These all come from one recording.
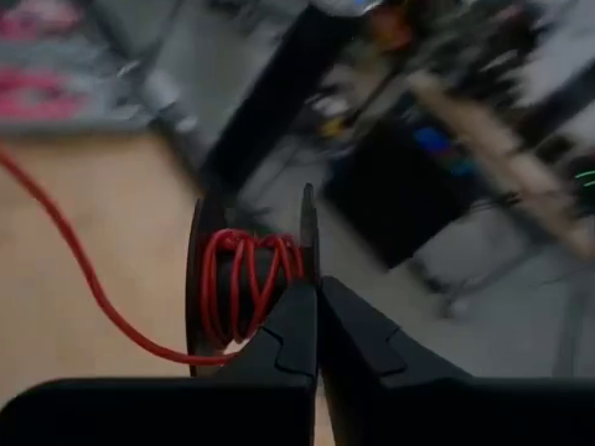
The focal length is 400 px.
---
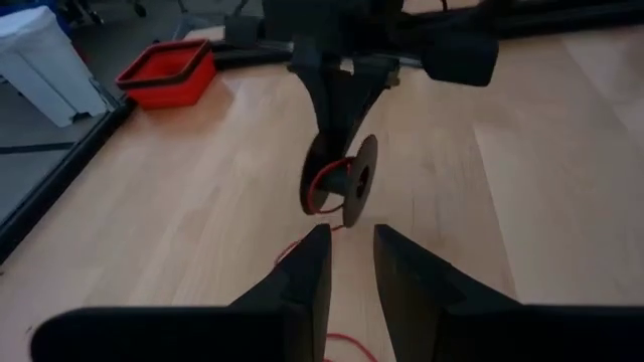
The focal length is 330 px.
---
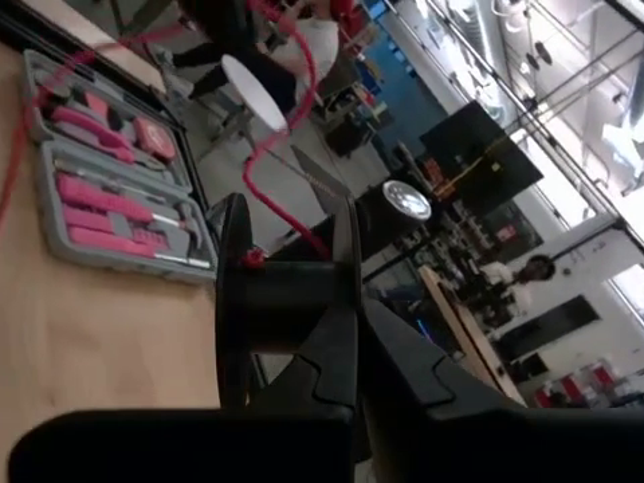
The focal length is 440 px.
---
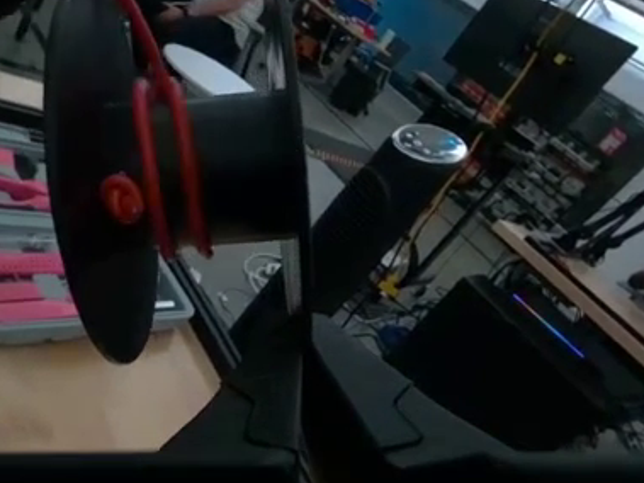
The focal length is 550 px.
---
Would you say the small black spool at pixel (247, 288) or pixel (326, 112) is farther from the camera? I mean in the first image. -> pixel (326, 112)
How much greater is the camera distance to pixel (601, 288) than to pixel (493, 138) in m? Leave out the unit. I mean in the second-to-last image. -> 1.4
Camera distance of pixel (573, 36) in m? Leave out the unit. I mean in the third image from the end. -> 0.4
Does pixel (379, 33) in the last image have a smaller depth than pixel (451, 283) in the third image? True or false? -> False.
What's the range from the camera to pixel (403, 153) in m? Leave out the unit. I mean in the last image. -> 0.9
